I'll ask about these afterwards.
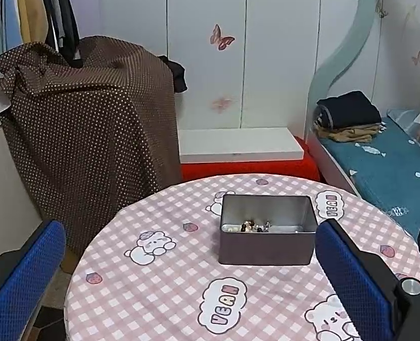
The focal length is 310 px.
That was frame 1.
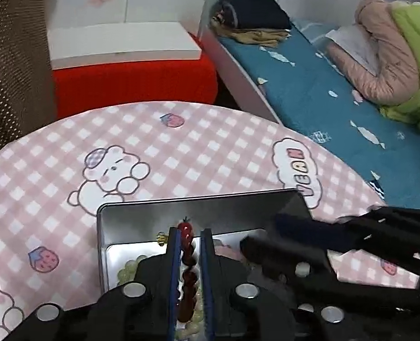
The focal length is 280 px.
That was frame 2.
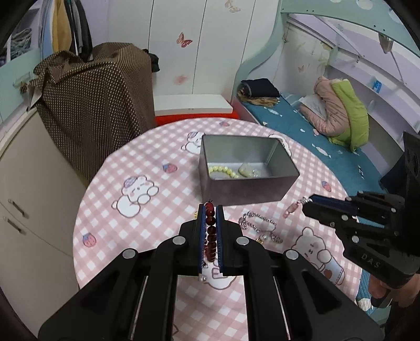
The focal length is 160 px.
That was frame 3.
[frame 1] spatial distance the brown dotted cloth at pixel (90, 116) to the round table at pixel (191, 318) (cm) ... 66.8
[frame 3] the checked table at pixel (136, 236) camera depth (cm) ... 19.2
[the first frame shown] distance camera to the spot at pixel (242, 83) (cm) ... 157.1
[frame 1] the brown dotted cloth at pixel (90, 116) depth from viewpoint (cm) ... 84.3
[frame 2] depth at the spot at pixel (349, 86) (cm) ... 114.4
